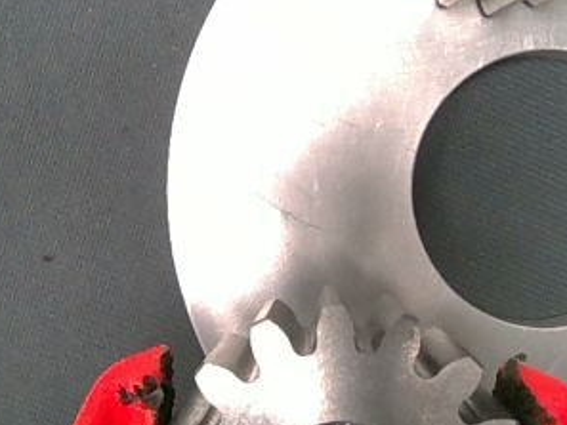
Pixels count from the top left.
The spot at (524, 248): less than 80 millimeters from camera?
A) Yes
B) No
B
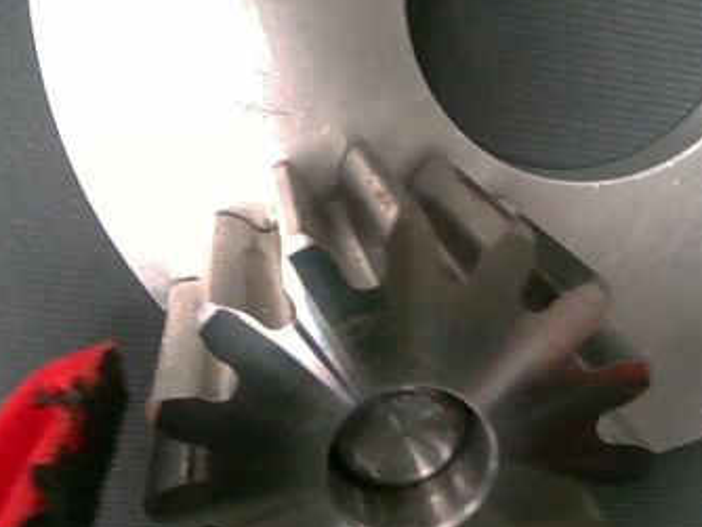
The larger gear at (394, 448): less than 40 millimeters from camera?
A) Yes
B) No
B
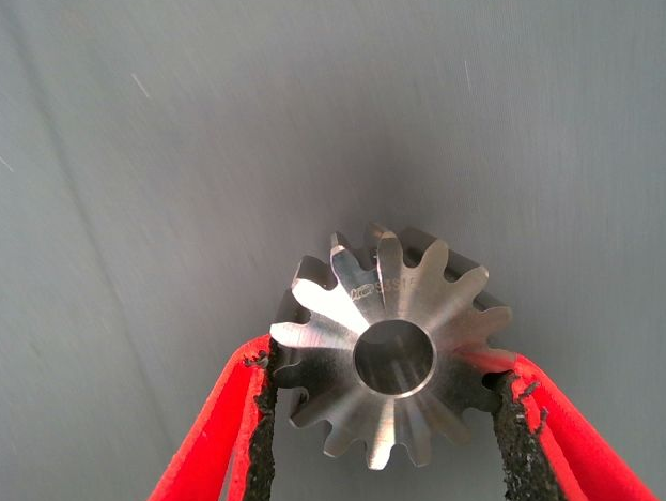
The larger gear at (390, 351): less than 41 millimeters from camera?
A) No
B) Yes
A
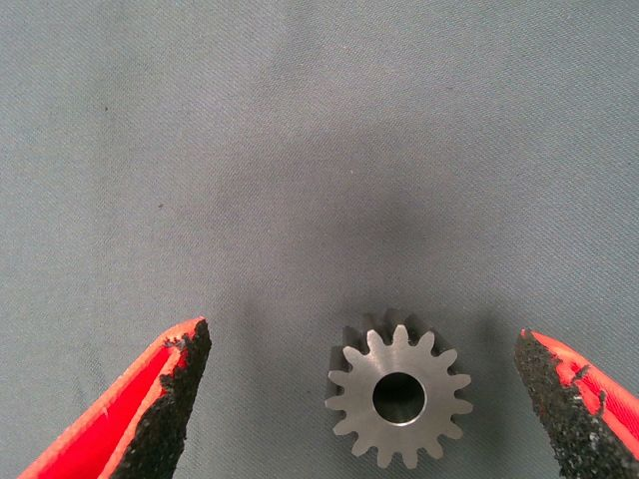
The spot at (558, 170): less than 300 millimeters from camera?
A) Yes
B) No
A
